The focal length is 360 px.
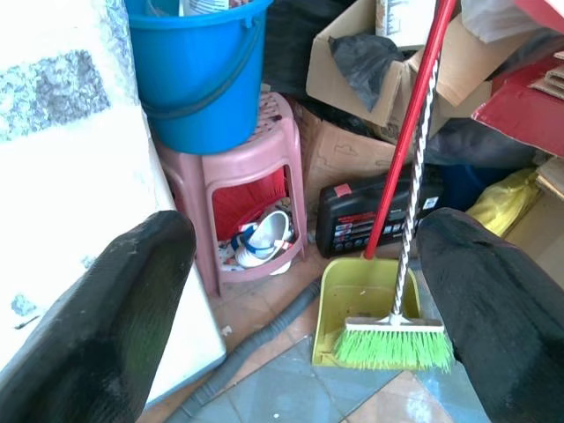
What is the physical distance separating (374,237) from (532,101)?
0.42 metres

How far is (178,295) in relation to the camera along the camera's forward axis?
0.09 m

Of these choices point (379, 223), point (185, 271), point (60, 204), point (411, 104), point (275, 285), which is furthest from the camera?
point (275, 285)

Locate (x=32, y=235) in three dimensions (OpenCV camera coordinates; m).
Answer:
(-0.213, 0.022, 0.302)

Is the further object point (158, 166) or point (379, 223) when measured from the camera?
point (379, 223)

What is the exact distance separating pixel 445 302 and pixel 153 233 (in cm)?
7.1

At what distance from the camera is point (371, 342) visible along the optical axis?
82.3 centimetres

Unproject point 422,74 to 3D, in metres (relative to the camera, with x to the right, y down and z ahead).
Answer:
(0.215, -0.211, 0.559)

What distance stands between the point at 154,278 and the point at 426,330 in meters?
0.84

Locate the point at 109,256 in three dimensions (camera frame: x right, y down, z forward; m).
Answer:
(-0.035, 0.009, 0.071)

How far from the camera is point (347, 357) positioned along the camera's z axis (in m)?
0.83

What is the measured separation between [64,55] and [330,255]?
84.0 cm

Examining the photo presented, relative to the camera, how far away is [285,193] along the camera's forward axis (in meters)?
0.95

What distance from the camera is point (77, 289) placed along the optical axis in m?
0.06

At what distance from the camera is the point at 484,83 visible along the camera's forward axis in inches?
25.24

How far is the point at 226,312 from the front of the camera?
93.7 cm

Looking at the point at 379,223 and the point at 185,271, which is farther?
the point at 379,223

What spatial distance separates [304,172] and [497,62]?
504 mm

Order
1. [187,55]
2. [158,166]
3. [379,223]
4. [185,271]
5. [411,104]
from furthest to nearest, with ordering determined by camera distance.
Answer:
[379,223] > [411,104] > [187,55] > [158,166] > [185,271]

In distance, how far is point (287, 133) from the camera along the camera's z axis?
747 mm

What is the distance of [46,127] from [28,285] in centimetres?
15.3

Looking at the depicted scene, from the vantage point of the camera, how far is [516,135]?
0.48 meters

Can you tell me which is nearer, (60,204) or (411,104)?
(60,204)
